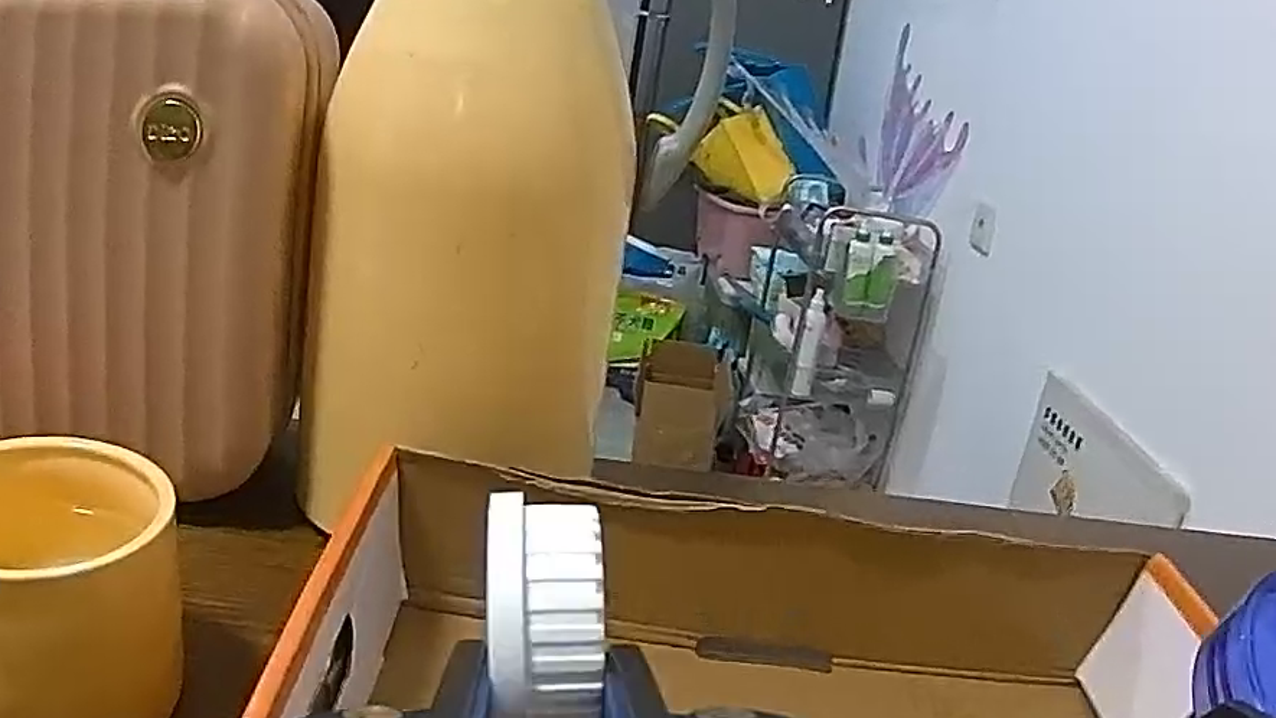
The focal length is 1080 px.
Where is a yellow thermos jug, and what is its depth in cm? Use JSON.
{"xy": [479, 192], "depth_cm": 41.5}
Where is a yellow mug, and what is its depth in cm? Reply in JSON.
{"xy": [54, 666], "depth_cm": 29.3}
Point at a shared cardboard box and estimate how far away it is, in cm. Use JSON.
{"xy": [855, 627], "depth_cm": 42.2}
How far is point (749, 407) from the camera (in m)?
2.255
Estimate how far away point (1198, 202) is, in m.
1.137
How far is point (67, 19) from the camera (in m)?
0.374
